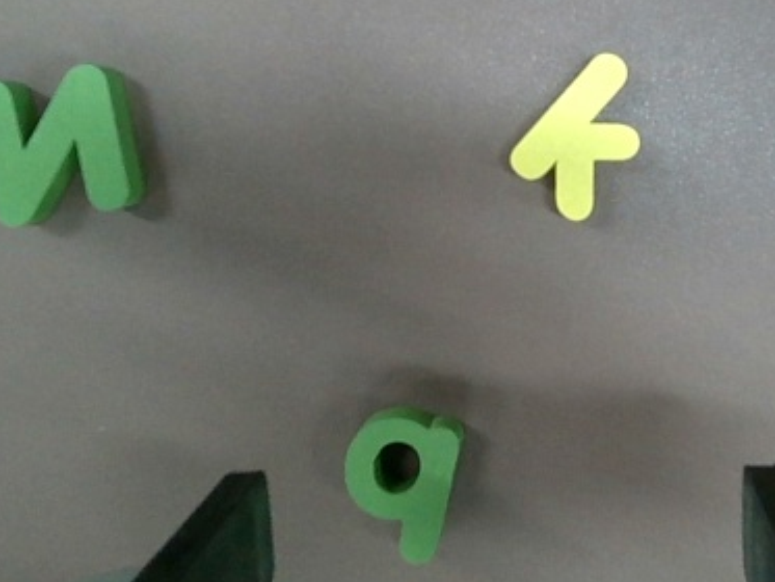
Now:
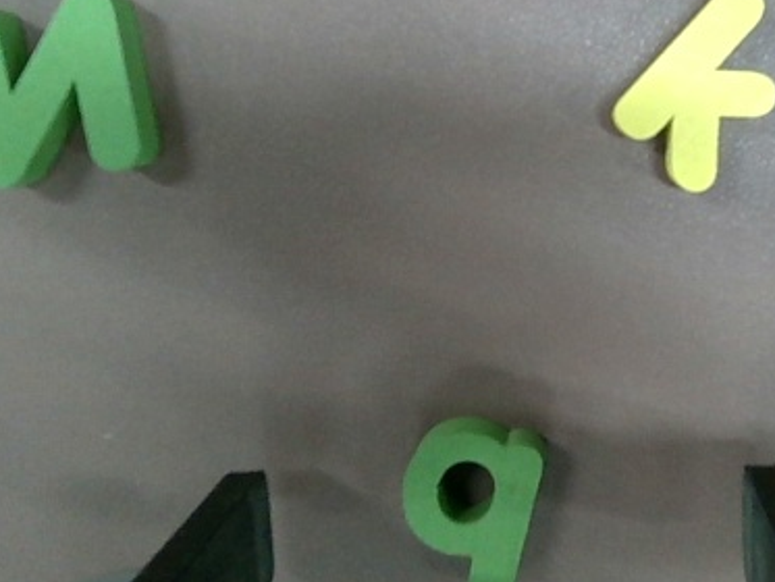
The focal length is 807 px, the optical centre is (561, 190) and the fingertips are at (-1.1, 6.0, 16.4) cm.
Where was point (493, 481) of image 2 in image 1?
[419, 458]
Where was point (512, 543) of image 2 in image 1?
[435, 509]
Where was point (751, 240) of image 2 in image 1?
[627, 258]
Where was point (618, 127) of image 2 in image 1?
[514, 169]
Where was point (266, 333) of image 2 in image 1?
[233, 341]
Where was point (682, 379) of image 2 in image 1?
[575, 369]
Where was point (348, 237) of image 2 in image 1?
[298, 262]
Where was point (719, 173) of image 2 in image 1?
[596, 205]
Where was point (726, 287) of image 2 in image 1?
[607, 297]
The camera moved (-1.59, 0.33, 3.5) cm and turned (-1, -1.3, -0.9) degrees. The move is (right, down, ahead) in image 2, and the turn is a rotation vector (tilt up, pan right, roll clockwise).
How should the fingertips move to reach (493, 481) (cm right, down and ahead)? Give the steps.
Same point in image 1: (419, 458)
Lens distortion: small
Without the rotation = (419, 458) rotated by (1, 1.3, 0.9) degrees = (435, 439)
Shift in x = 435 - 493 = -58 px
Pixels from centre = 435 - 561 = -126 px
Depth = (focal length × move right - pixels from centre × move ahead) / shift = (807 × (-1.59) - (-126) × 3.5) / (-58) = (-1283.13 - (-441)) / (-58) = -842.13 / (-58) = 14.5 cm
Right of the camera = (x - centre x) × depth / focal length = (493 - 561) × 14.5 / 807 = -1.2 cm
Down from the camera = (y - centre y) × depth / focal length = (481 - 190) × 14.5 / 807 = 5.2 cm
Offset = (right, down, depth) - fingertips = (-1.2, 5.2, 14.5) - (-1.1, 6.0, 16.4) = (-0.1, -0.8, -1.9) cm
If I closed now, would that point be between the fingertips? yes
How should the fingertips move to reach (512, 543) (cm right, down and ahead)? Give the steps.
Same point in image 1: (435, 509)
Lens distortion: small
Without the rotation = (435, 509) rotated by (1, 1.3, 0.9) degrees = (450, 490)
Shift in x = 450 - 512 = -62 px
Pixels from centre = 450 - 561 = -111 px
Depth = (focal length × move right - pixels from centre × move ahead) / shift = (807 × (-1.59) - (-111) × 3.5) / (-62) = (-1283.13 - (-388.5)) / (-62) = -894.63 / (-62) = 14.4 cm
Right of the camera = (x - centre x) × depth / focal length = (512 - 561) × 14.4 / 807 = -0.9 cm
Down from the camera = (y - centre y) × depth / focal length = (543 - 190) × 14.4 / 807 = 6.3 cm
Offset = (right, down, depth) - fingertips = (-0.9, 6.3, 14.4) - (-1.1, 6.0, 16.4) = (0.2, 0.3, -2.0) cm
If I closed now, would that point be between the fingertips? yes
